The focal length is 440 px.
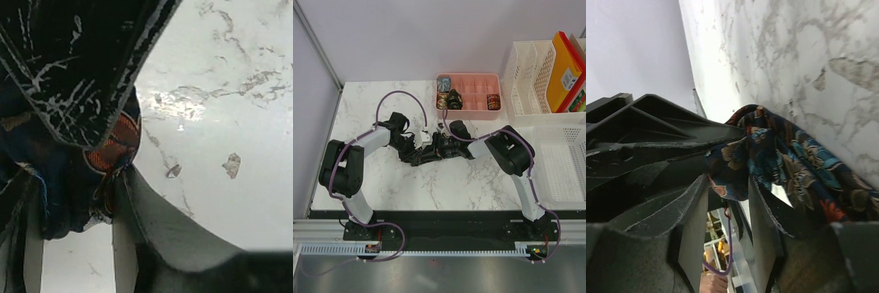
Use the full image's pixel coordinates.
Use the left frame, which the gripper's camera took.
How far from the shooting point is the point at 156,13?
0.264 ft

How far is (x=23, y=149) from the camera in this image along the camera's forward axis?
0.129 m

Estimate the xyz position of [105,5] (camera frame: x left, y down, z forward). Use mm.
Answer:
(8, -27, 80)

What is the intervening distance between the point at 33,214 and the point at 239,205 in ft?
0.372

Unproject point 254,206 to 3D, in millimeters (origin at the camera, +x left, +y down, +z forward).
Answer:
(-46, 26, 199)

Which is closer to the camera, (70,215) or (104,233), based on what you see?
(70,215)

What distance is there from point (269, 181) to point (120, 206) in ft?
0.338

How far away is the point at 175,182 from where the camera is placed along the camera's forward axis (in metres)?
0.184

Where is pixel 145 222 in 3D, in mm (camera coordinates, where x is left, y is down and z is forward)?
(1, 15, 90)

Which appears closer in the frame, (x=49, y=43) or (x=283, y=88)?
(x=49, y=43)

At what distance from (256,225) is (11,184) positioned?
0.126 metres

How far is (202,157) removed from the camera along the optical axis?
0.183m

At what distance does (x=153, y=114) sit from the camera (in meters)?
0.170

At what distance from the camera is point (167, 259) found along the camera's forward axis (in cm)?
6.7

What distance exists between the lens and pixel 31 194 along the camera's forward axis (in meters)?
0.106

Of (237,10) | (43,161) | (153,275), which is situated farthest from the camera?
(237,10)

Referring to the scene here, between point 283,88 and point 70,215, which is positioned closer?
point 70,215

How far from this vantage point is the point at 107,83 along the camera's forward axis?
0.302 feet

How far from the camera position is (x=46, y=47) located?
0.085m

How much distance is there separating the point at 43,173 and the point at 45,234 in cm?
2.5

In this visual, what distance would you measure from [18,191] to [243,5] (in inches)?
4.29

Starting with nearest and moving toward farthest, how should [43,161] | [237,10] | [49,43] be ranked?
[49,43] → [43,161] → [237,10]
